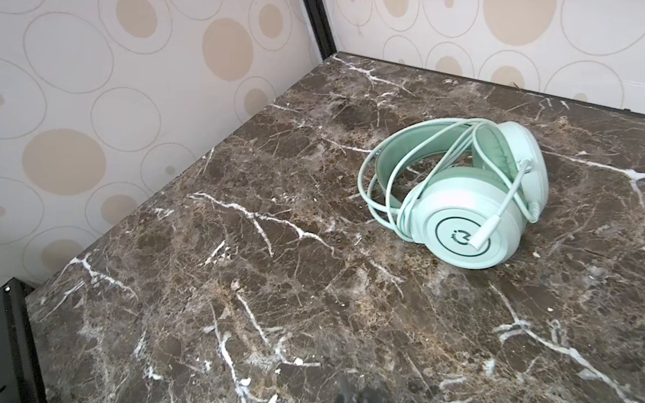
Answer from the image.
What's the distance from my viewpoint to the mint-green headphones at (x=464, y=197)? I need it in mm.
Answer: 281mm.
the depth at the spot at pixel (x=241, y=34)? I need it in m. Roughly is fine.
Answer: 0.70m.
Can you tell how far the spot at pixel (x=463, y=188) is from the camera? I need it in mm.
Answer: 284mm.
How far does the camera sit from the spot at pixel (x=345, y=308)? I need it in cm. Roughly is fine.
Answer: 36cm.
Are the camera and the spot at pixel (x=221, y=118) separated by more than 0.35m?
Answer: Yes.
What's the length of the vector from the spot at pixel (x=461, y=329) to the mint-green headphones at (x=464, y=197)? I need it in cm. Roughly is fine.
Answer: 12cm.
